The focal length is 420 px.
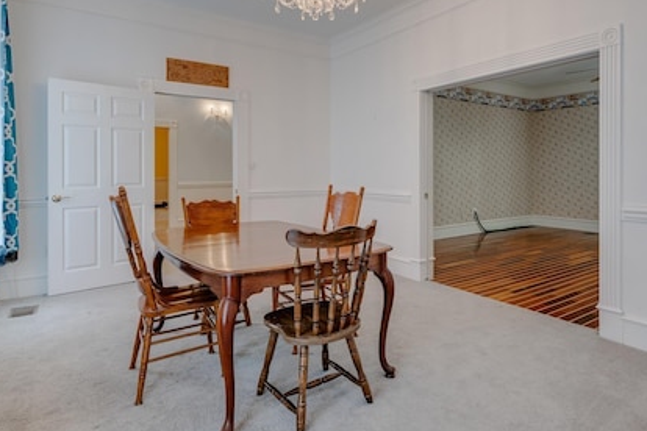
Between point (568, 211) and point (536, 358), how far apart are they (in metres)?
5.99

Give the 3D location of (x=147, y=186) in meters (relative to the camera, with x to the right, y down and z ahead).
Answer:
(-1.79, -0.33, 4.55)

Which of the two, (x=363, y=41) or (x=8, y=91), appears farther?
(x=363, y=41)

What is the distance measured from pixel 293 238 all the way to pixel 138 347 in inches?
54.3

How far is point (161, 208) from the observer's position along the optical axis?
30.5 ft

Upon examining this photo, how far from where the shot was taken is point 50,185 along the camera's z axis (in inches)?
161

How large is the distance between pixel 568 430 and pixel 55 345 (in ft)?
10.0

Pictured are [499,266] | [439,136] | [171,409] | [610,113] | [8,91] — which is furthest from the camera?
[439,136]

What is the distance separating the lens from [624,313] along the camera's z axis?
2.68 m

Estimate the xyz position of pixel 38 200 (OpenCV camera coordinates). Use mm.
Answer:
(-2638, -170, 4244)

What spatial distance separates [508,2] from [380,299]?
2.81 meters

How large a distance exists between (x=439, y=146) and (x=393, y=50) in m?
2.61

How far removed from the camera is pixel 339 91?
5515 millimetres

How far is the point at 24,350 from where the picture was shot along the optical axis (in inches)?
117

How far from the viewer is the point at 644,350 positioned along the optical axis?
258 cm

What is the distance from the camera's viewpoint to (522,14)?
125 inches

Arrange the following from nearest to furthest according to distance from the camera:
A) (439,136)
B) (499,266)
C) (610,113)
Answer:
1. (610,113)
2. (499,266)
3. (439,136)

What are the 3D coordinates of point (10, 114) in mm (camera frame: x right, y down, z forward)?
(-2574, -864, 3722)

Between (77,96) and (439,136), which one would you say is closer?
(77,96)

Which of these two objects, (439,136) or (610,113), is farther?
(439,136)

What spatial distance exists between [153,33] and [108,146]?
4.42ft

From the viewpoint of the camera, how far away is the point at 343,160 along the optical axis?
556 cm

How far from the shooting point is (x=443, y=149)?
6.85m
